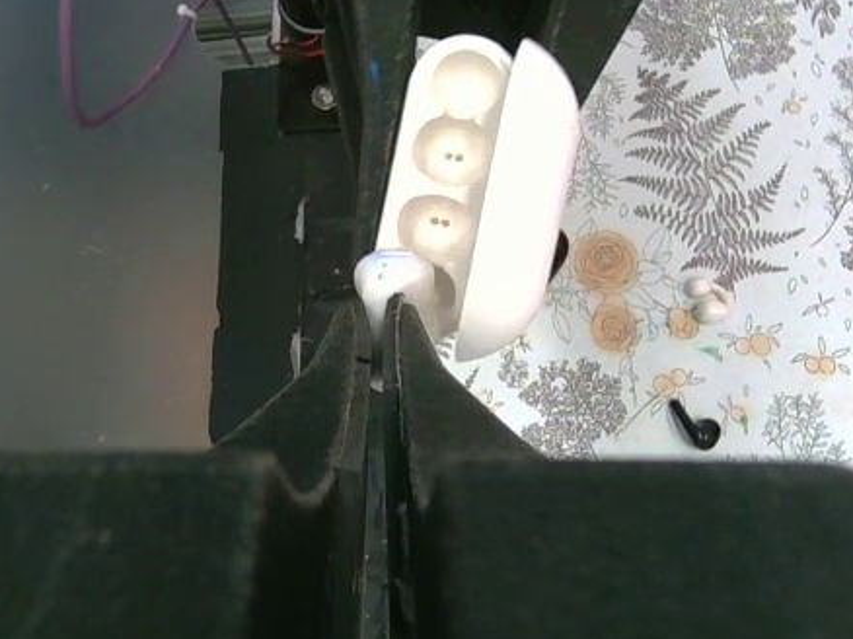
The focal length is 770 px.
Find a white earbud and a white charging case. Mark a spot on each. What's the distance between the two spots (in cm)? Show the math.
White earbud: pixel (390, 271), depth ≈ 14.9 cm
White charging case: pixel (489, 119), depth ≈ 16.3 cm
Difference in the image plane ≈ 3.8 cm
Depth difference = 16.3 − 14.9 = 1.4 cm
Straight-line distance = √(difference in the image plane² + depth difference²) = √(3.8² + 1.4²) = 4.0 cm
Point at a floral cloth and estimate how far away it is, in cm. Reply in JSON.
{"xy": [797, 115], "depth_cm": 48.2}
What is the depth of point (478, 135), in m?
0.163
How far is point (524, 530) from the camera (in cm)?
3.2
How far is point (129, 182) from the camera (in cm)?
53.6
